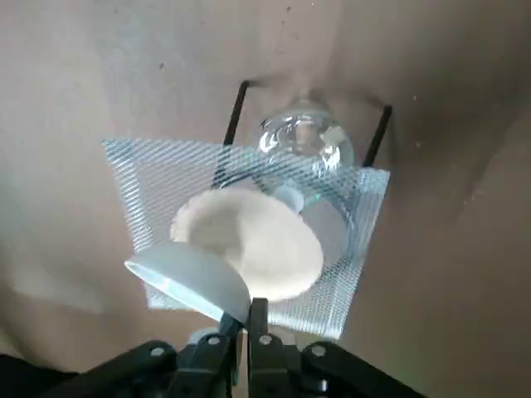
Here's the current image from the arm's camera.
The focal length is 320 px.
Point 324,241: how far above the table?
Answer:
Its height is 125 millimeters.
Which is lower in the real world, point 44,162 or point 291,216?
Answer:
It's point 44,162.
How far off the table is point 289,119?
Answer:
It's 36 millimeters up.
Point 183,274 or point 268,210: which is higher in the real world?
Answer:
It's point 183,274.
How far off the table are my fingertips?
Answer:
The tips are 154 millimeters up.
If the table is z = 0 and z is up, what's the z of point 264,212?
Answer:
It's 126 millimeters up.
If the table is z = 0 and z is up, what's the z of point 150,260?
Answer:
Its height is 165 millimeters.
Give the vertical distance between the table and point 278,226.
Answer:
Its height is 127 millimeters.
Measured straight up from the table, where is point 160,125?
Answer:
Its height is 0 millimeters.
